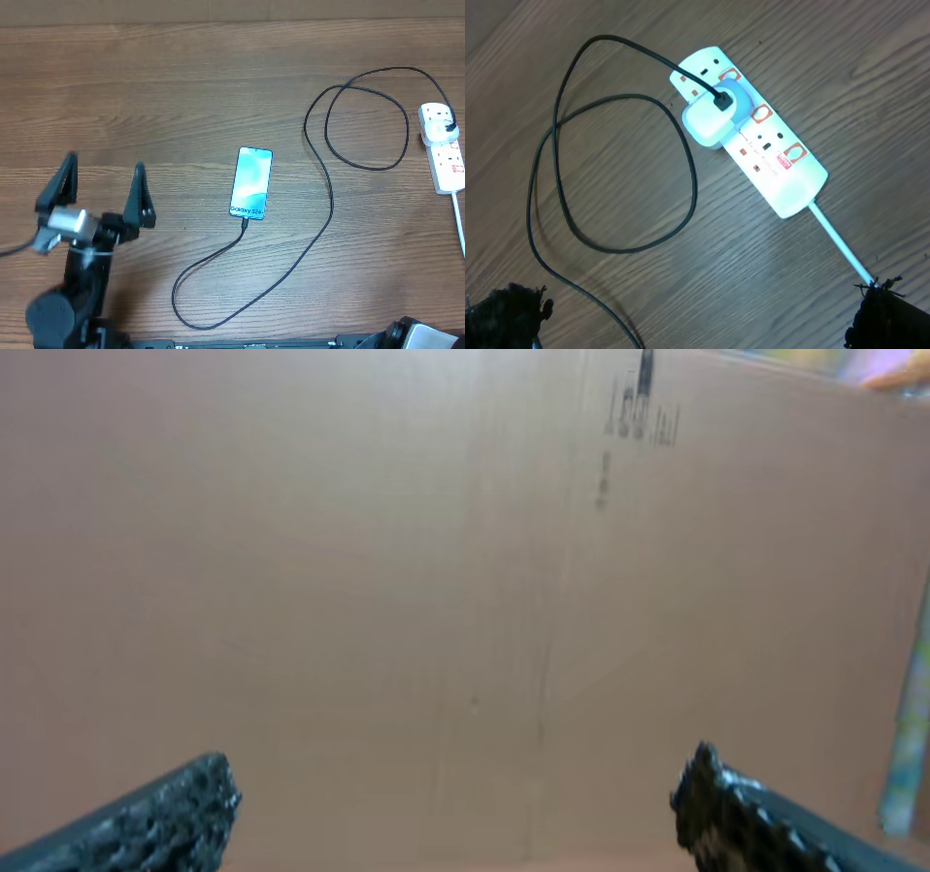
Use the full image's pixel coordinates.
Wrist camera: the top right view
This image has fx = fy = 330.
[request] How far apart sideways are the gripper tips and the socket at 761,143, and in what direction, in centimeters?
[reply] Right: 6.0 centimeters
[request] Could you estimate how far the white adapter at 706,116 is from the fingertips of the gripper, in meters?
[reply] 0.253 meters
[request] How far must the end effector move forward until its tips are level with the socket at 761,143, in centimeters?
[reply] 25.7 centimeters
